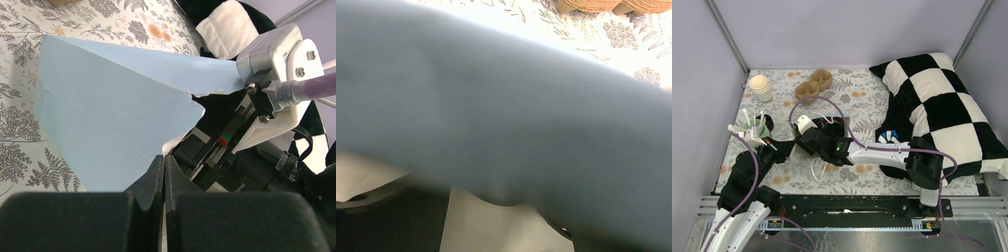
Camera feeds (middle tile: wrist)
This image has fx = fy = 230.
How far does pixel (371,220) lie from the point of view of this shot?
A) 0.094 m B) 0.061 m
B) 0.061 m
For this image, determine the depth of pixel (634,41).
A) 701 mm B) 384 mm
B) 384 mm
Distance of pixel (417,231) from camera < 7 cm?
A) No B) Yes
A) No
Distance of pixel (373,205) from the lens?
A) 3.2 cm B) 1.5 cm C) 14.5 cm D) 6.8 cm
D) 6.8 cm
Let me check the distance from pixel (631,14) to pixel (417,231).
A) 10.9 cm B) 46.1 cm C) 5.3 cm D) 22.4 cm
B) 46.1 cm
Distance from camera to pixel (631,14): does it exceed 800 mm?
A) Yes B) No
B) No
